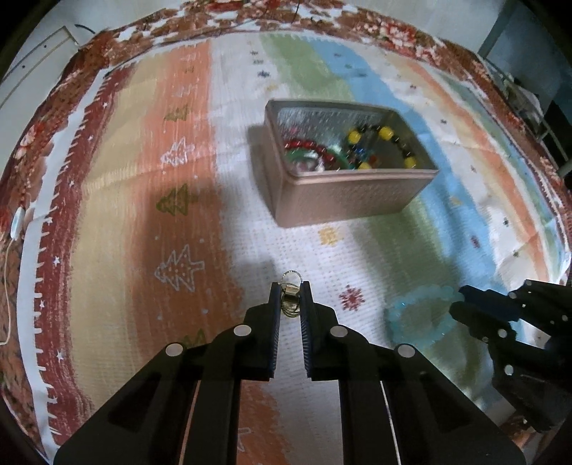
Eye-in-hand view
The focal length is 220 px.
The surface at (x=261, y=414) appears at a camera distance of 4.9 in.
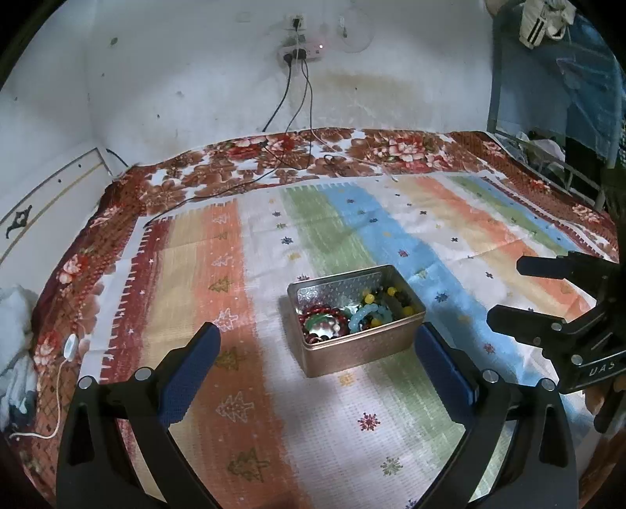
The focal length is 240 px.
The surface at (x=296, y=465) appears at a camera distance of 6.6 in.
